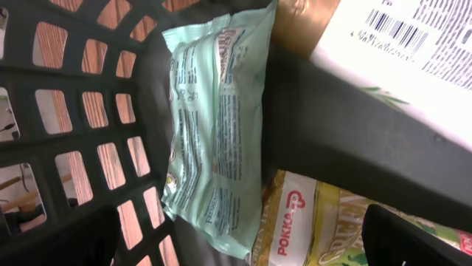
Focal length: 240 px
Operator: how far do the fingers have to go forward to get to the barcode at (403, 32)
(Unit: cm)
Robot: 4.0 cm
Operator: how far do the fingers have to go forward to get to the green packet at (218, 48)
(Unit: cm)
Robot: 5.6 cm
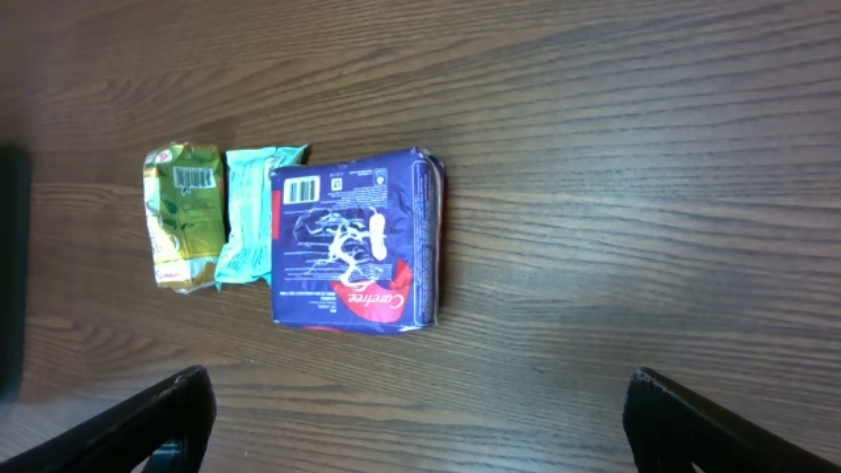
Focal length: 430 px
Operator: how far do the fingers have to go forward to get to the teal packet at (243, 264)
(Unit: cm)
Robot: 24.6 cm
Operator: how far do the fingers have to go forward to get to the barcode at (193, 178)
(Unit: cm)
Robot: 26.3 cm
